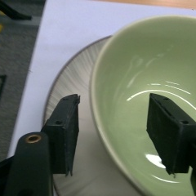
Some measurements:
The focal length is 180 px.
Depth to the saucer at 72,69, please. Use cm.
14.6 centimeters
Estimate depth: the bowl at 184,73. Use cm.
14.3 centimeters
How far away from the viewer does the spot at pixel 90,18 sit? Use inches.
8.6 inches
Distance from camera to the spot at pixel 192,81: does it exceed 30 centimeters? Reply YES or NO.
NO
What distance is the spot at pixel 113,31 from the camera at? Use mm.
212 millimeters
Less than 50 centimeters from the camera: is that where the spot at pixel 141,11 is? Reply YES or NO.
YES
